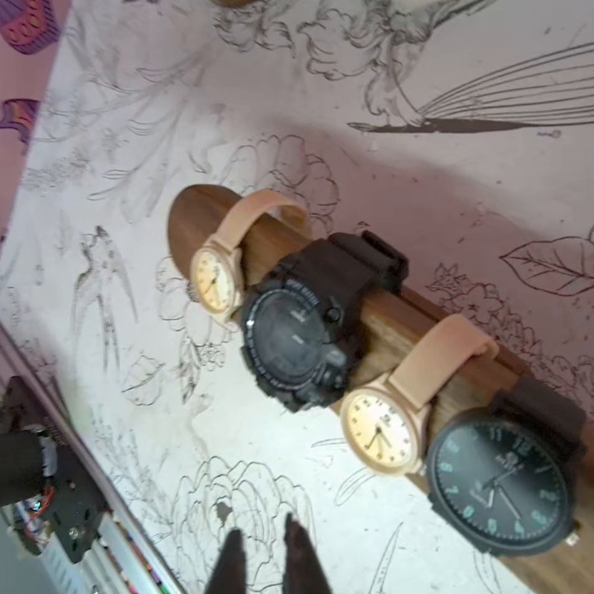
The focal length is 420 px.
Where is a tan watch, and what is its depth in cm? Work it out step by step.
Position in the image: (383, 408)
Edges: (362, 460), (462, 316)
Span in the image = √((462 - 362)² + (460 - 316)²) = 175 px
Actual span ≈ 6.2 cm
Distance = focal length × actual span / span in the image = 420 × 6.2 / 175 = 14.9 cm
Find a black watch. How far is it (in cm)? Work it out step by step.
Position in the image: (300, 312)
Edges: (267, 393), (354, 235)
Span in the image = √((354 - 267)² + (393 - 235)²) = 180 px
Actual span ≈ 7.1 cm
Distance = focal length × actual span / span in the image = 420 × 7.1 / 180 = 16.6 cm
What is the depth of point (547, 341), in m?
0.20
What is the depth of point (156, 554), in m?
0.34
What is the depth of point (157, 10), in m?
0.38
